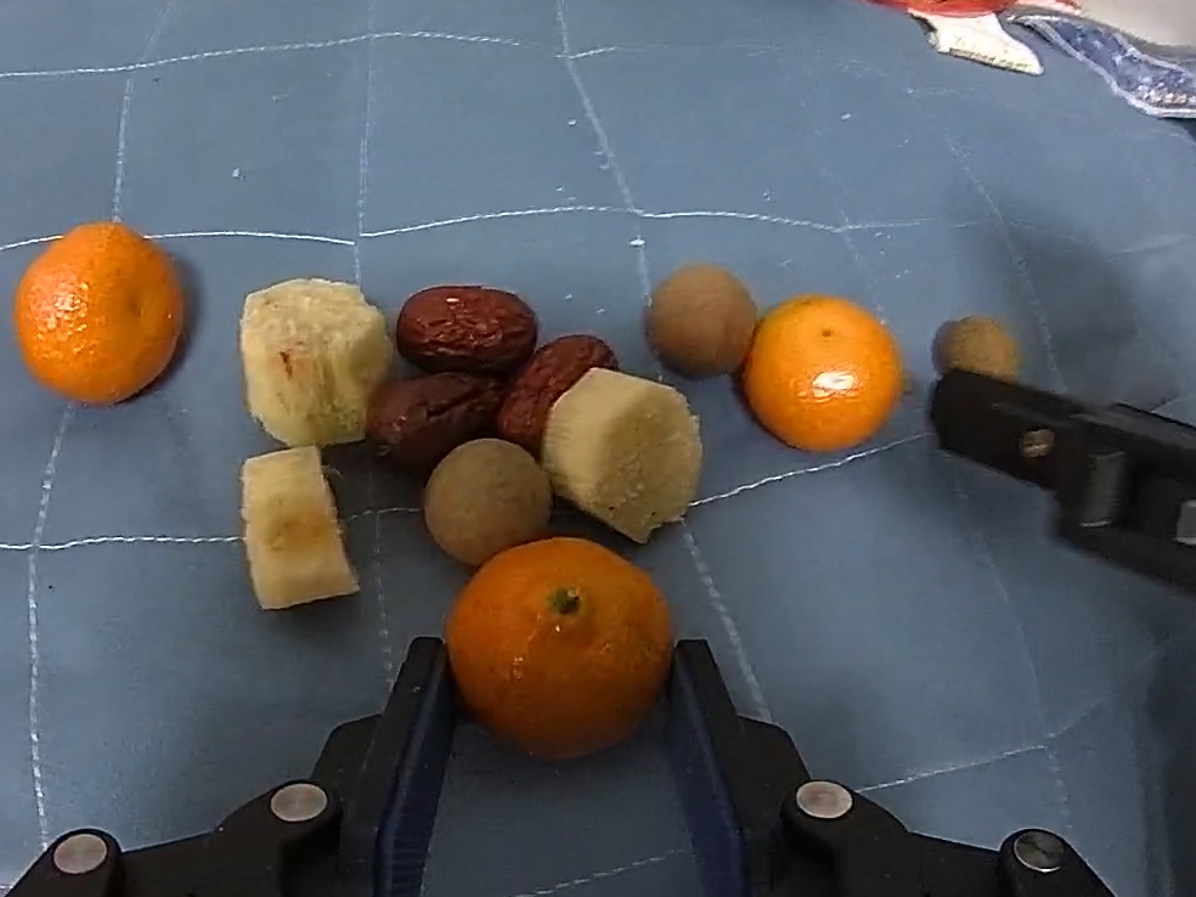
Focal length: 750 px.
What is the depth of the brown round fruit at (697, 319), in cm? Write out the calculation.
Actual size ~ 2.2 cm
Edges: (649, 303), (752, 338)
Size in pixels = sqrt((752 - 649)**2 + (338 - 303)**2) = 109 px
Depth = focal length * actual size / size in pixels = 750 * 2.2 / 109 = 15.1 cm
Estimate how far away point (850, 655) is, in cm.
13.2
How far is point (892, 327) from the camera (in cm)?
17.3
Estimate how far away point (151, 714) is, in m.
0.107
